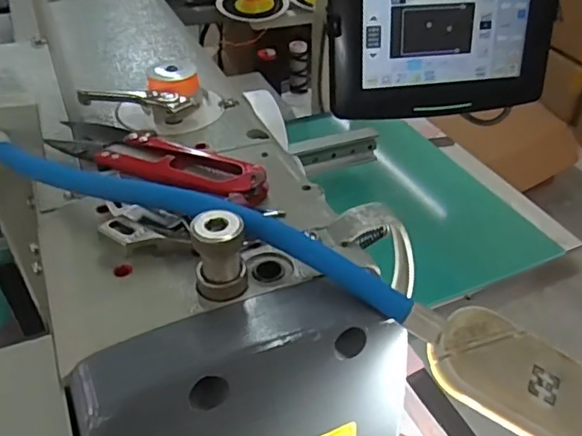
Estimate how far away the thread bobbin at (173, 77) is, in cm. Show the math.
Edges: (147, 80), (199, 80)
Actual size ≈ 2.6 cm
Size in pixels = 199 − 147 = 52 px
Focal length ≈ 550 px
Distance from the camera = focal length × actual size ÷ size in pixels = 550 × 2.6 ÷ 52 = 27.5 cm
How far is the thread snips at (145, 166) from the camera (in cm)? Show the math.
Edges: (45, 139), (268, 194)
Actual size ≈ 10.1 cm
Size in pixels = √((268 − 45)² + (194 − 139)²) = 230 px
Distance from the camera = focal length × actual size ÷ size in pixels = 550 × 10.1 ÷ 230 = 24.2 cm
